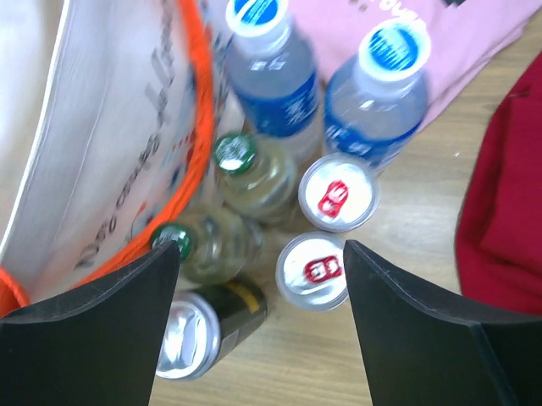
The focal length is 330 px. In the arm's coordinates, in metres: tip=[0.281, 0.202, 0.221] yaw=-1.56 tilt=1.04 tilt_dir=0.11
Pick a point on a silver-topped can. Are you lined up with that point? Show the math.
Silver-topped can: at (311, 281)
Spot straight below the gripper: (282, 252)
Offset right in the image: about 0.018 m
Offset up in the image: about -0.019 m
Image right, in the arm's axes = (cos(yaw), sin(yaw)) = (cos(-1.56), sin(-1.56)) = (0.011, -1.000)
Image up, in the arm's axes = (-sin(yaw), cos(yaw)) = (1.000, 0.011)
Move = offset right * image right + offset up * image up = 0.018 * (0.011, -1.000) + (-0.019) * (1.000, 0.011) = (-0.019, -0.018) m
Goal = tip + move = (0.281, 0.202) + (-0.019, -0.018) = (0.262, 0.184) m
Length of the move = sqrt((-0.019)^2 + (-0.018)^2) = 0.026 m
Lined up (within 0.02 m)? 0.026 >= 0.02, so no
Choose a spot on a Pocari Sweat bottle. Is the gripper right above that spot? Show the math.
Pocari Sweat bottle: at (375, 110)
Spot straight below the gripper: (282, 252)
Offset right in the image: about 0.058 m
Offset up in the image: about 0.074 m
Image right, in the arm's axes = (cos(yaw), sin(yaw)) = (cos(-1.56), sin(-1.56)) = (0.011, -1.000)
Image up, in the arm's axes = (-sin(yaw), cos(yaw)) = (1.000, 0.011)
Move = offset right * image right + offset up * image up = 0.058 * (0.011, -1.000) + 0.074 * (1.000, 0.011) = (0.075, -0.057) m
Goal = tip + move = (0.281, 0.202) + (0.075, -0.057) = (0.356, 0.145) m
Length of the move = sqrt(0.075^2 + (-0.057)^2) = 0.094 m
Lined up (within 0.02 m)? 0.094 >= 0.02, so no
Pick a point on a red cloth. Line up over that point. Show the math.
Red cloth: at (500, 230)
Spot straight below the gripper: (282, 252)
Offset right in the image: about 0.179 m
Offset up in the image: about 0.018 m
Image right, in the arm's axes = (cos(yaw), sin(yaw)) = (cos(-1.56), sin(-1.56)) = (0.011, -1.000)
Image up, in the arm's axes = (-sin(yaw), cos(yaw)) = (1.000, 0.011)
Move = offset right * image right + offset up * image up = 0.179 * (0.011, -1.000) + 0.018 * (1.000, 0.011) = (0.020, -0.179) m
Goal = tip + move = (0.281, 0.202) + (0.020, -0.179) = (0.301, 0.023) m
Length of the move = sqrt(0.020^2 + (-0.179)^2) = 0.180 m
Lined up to begin with (within 0.02 m)? 0.180 >= 0.02, so no
